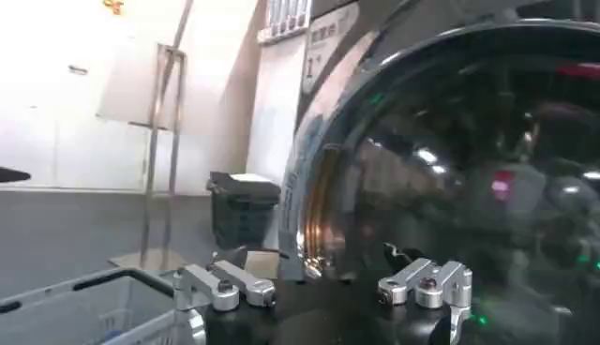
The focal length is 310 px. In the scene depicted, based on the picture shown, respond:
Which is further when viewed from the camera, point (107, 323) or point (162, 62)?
point (162, 62)

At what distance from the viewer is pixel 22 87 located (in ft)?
8.760

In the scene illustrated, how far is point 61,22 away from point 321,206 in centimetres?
351.6

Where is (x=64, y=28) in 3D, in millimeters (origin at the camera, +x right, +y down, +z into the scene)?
(-2178, -1363, 2795)

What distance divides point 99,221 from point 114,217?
15.0 cm

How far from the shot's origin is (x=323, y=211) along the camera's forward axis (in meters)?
0.479

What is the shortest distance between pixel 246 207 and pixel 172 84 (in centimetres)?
75.0

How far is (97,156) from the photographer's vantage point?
9.970 ft

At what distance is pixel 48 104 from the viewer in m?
2.782

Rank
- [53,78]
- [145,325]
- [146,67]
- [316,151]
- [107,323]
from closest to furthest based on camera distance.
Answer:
1. [316,151]
2. [145,325]
3. [107,323]
4. [146,67]
5. [53,78]

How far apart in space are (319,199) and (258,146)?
5.705ft

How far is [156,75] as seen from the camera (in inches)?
54.64

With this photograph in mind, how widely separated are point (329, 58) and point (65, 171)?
10.923 ft

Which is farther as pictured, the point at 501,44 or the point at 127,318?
the point at 127,318

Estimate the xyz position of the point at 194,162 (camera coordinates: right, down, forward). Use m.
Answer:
(-1.165, -0.170, 3.314)

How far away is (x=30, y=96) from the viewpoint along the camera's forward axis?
270.8cm

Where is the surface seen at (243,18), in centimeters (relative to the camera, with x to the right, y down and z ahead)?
(-30.9, -82.2, 158.5)

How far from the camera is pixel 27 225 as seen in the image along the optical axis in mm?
1812

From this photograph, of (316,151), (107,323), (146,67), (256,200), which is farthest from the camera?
(256,200)

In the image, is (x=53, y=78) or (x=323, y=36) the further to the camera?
(x=53, y=78)

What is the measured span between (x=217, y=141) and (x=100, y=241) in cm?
183.7

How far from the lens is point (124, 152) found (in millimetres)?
3168

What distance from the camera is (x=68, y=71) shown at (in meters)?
2.843
